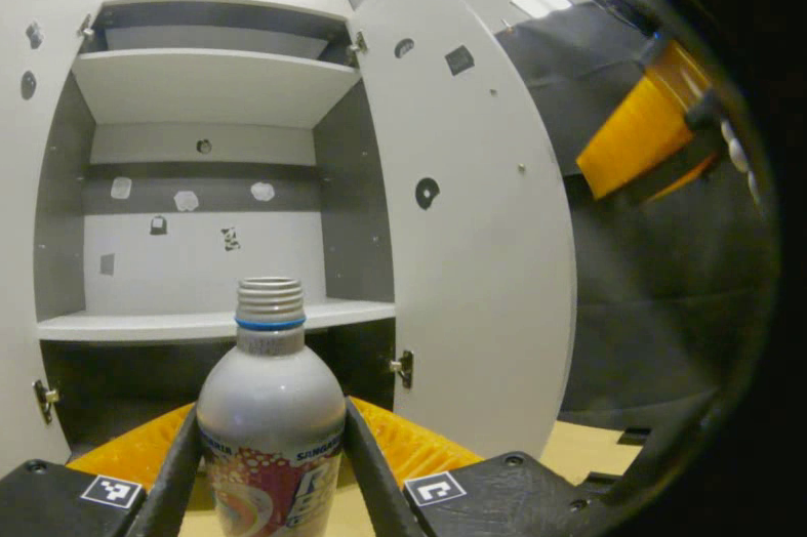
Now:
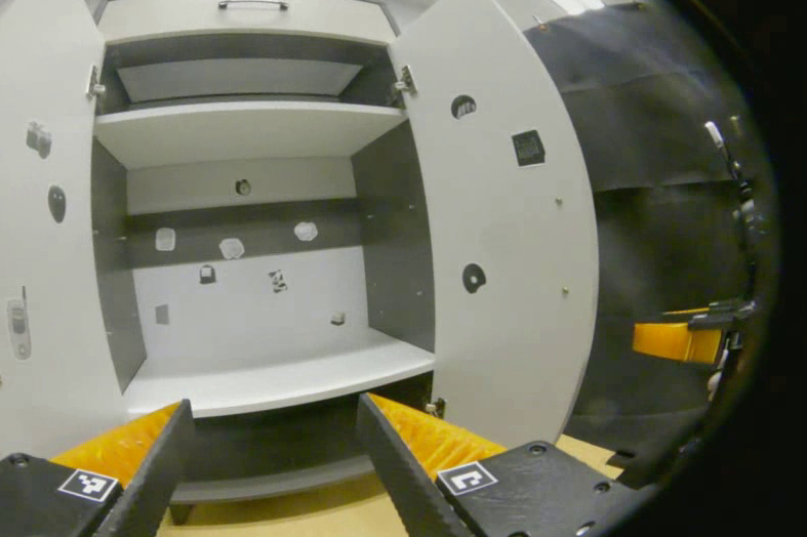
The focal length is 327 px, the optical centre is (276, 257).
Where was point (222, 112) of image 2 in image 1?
[189, 56]
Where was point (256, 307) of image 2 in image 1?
[206, 264]
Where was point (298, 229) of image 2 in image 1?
[255, 188]
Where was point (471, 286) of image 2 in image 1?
[424, 201]
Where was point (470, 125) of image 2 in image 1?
[410, 59]
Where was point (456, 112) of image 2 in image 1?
[399, 53]
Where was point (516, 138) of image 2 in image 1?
[448, 57]
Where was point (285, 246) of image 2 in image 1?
[241, 204]
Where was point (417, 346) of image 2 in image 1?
[377, 301]
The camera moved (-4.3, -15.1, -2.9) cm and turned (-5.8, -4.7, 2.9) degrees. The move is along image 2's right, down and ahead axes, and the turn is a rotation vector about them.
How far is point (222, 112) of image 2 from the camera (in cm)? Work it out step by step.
In image 1: (189, 56)
Lens distortion: too large to triangulate
Estimated depth ≈ 39.2 cm
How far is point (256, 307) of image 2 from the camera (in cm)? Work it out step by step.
In image 1: (206, 264)
Lens distortion: too large to triangulate
Estimated depth ≈ 63.0 cm
